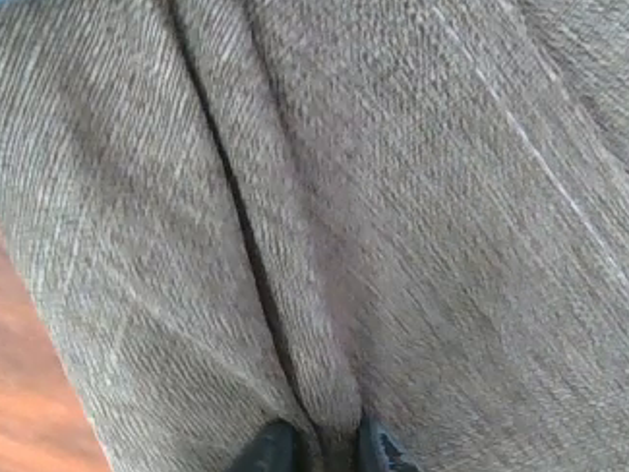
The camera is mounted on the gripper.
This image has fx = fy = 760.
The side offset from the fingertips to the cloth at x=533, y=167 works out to 3.2 cm to the right.
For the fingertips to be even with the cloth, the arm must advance 1.2 cm.
